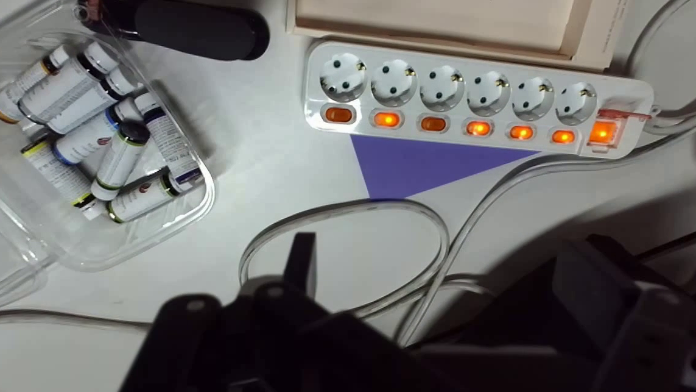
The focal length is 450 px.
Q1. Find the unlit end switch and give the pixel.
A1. (337, 114)

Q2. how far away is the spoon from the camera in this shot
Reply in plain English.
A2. I can't see the spoon here.

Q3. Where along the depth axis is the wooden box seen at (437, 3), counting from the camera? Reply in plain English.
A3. The distance between the lens and the wooden box seen at (437, 3) is 38.3 cm.

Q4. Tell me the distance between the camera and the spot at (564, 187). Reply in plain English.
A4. The z-distance from the camera to the spot at (564, 187) is 47.7 cm.

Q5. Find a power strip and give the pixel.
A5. (456, 117)

